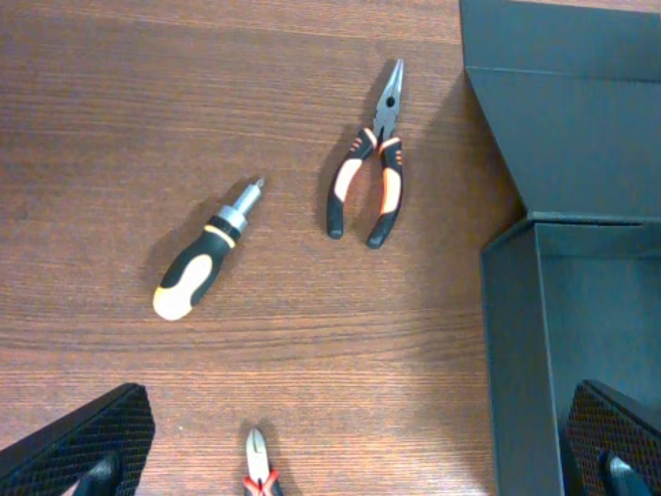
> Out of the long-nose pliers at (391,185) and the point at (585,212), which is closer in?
The point at (585,212)
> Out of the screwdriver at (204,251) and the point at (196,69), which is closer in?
The screwdriver at (204,251)
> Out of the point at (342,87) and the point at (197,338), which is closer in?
The point at (197,338)
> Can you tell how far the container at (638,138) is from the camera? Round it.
About 33 centimetres
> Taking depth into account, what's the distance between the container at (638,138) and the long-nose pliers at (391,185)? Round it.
About 20 centimetres
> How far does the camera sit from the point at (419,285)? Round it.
About 33 centimetres
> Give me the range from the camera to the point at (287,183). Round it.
About 35 centimetres
